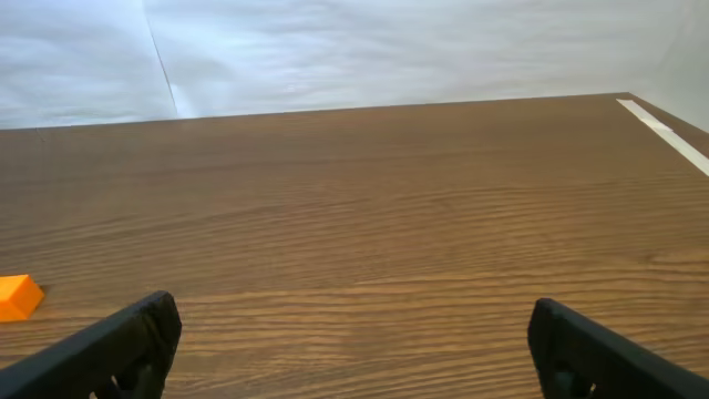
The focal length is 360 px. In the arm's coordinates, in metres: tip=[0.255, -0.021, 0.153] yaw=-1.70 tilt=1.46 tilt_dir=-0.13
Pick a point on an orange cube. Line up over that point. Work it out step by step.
Orange cube: at (20, 293)
Spot straight below the gripper: below the picture
Gap right in the picture: about -0.277 m
Gap up in the picture: about 0.130 m
Picture right, in the arm's axes = (cos(yaw), sin(yaw)) = (cos(-1.70), sin(-1.70)) = (-0.129, -0.992)
Picture up, in the arm's axes = (-sin(yaw), cos(yaw)) = (0.992, -0.129)
Move = gap right * picture right + gap up * picture up = -0.277 * (-0.129, -0.992) + 0.130 * (0.992, -0.129) = (0.165, 0.258) m
Goal = tip + move = (0.255, -0.021) + (0.165, 0.258) = (0.420, 0.237) m
Distance to move = sqrt(0.165^2 + 0.258^2) = 0.306 m
Lined up already (within 0.02 m)? 0.306 >= 0.02, so no
